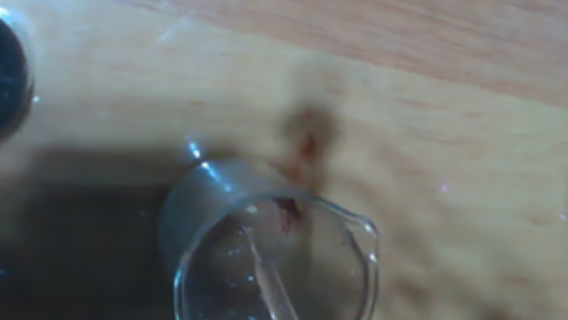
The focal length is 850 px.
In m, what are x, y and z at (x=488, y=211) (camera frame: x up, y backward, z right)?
(-0.027, -0.459, 0.105)

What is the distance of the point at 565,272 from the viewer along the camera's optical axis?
476 mm

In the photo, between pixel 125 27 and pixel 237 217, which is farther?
pixel 237 217

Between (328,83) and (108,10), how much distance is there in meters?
0.113

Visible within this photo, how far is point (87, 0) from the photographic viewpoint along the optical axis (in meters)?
0.390

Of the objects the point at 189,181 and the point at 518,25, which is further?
the point at 518,25

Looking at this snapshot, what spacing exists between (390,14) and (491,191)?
0.108 metres

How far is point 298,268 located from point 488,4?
0.161 meters

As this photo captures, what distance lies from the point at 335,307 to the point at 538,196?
12.2cm

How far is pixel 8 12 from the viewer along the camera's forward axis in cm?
38.2

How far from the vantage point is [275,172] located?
0.426 metres

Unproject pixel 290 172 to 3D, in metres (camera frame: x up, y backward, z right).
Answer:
(-0.006, -0.429, 0.003)

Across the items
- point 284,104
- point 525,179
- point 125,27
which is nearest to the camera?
point 125,27

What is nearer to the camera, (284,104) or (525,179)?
(284,104)

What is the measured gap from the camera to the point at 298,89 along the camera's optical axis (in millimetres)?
423

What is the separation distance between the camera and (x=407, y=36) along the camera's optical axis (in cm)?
43.2

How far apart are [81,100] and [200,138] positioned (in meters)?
0.060

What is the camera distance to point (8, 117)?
314 millimetres

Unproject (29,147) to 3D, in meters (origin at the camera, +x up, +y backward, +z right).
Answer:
(0.006, -0.394, -0.121)

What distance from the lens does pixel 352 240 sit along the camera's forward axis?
44.1 cm

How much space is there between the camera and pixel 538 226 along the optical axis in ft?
1.534

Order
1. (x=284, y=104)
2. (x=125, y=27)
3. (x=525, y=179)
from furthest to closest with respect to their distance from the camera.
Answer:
(x=525, y=179), (x=284, y=104), (x=125, y=27)

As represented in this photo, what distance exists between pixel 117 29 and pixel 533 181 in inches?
9.01
